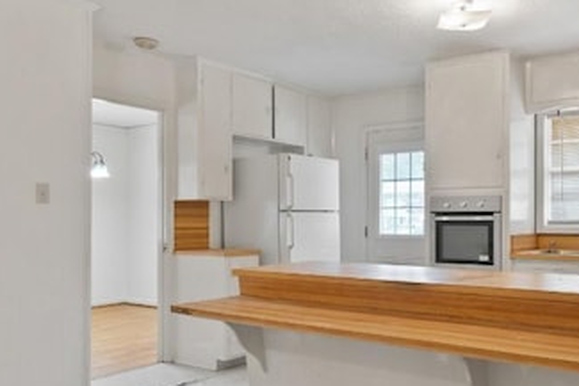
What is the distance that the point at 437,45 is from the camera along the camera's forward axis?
4.25 m

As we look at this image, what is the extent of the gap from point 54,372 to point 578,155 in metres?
4.01

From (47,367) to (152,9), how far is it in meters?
2.21

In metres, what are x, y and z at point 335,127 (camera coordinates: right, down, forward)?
(0.51, -0.69, 6.12)

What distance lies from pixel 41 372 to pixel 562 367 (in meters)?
2.96

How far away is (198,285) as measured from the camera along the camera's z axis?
185 inches

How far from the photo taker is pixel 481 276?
2340 millimetres

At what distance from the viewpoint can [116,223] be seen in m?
8.17

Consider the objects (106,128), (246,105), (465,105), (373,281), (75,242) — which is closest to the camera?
(373,281)

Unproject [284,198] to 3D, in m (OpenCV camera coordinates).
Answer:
(-0.03, 0.05, 4.86)

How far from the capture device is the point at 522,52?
14.1ft

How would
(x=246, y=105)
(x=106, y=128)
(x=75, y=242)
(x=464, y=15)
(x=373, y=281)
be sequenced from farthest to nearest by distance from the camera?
(x=106, y=128) > (x=246, y=105) > (x=75, y=242) > (x=464, y=15) > (x=373, y=281)

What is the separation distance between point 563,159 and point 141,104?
3.40 meters

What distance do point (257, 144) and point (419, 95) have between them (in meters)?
1.61

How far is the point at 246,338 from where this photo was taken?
2.96 meters

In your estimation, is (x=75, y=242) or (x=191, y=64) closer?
(x=75, y=242)

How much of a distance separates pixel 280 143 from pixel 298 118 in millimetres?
340

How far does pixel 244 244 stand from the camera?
5.09 m

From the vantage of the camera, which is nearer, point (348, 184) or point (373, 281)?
point (373, 281)

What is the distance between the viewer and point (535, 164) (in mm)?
4585

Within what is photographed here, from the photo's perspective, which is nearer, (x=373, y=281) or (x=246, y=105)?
(x=373, y=281)

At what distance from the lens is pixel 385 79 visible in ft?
17.4

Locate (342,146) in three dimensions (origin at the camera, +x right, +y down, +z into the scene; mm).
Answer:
(573, -476, 6037)
